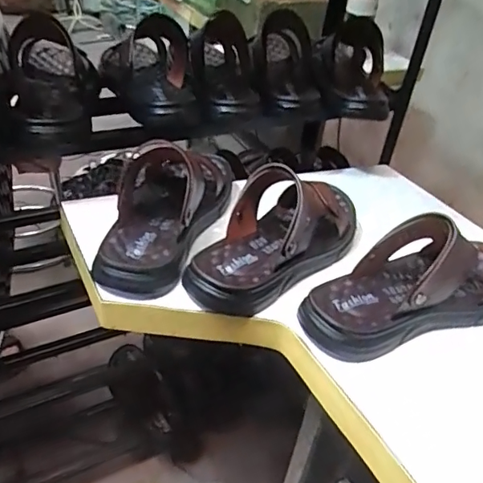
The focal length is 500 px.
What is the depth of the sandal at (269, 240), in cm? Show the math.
Edge pixels: (320, 181), (226, 314)
Actual size ~ 18.1 cm
Apparent size = sqrt((320 - 226)**2 + (314 - 181)**2) = 163 px
Distance from the camera = focal length * actual size / apparent size = 500 * 18.1 / 163 = 55.5 cm
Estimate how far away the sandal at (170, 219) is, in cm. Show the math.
Edge pixels: (176, 143), (128, 297)
Actual size ~ 18.5 cm
Apparent size = sqrt((176 - 128)**2 + (297 - 143)**2) = 161 px
Distance from the camera = focal length * actual size / apparent size = 500 * 18.5 / 161 = 57.5 cm
